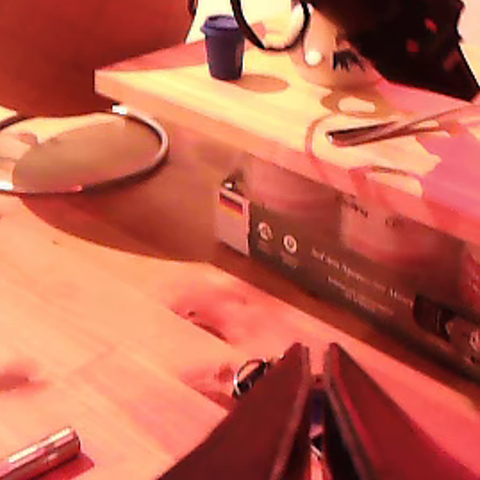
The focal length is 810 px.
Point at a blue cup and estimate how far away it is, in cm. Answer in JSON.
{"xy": [222, 29], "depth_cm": 60.2}
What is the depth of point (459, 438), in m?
0.495
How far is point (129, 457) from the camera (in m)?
0.468
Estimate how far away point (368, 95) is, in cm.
60.3
